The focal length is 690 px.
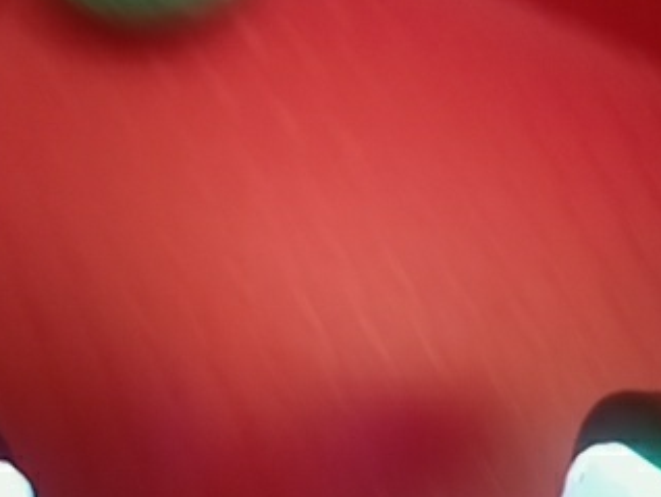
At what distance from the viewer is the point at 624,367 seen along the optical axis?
155 millimetres

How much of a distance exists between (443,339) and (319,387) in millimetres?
29

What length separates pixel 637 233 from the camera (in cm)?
16.0

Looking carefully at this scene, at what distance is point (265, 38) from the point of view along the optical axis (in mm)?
152

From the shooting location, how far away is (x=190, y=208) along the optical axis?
0.145 metres

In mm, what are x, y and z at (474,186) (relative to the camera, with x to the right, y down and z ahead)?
(32, -14, 155)

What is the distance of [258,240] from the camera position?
5.76 inches

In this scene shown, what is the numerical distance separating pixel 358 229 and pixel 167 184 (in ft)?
0.139

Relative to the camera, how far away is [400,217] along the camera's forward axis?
15.2 centimetres

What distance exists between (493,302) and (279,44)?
7.4cm

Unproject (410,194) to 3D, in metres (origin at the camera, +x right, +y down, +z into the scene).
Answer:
(0.018, -0.012, 0.153)

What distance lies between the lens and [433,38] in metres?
0.158

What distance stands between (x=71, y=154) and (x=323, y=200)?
0.055 meters

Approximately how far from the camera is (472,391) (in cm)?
14.9

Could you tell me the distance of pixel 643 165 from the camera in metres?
0.162

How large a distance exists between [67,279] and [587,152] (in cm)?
11.9

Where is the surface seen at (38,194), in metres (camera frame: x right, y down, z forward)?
(-0.061, -0.011, 0.140)

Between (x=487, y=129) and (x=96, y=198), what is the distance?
3.47 inches
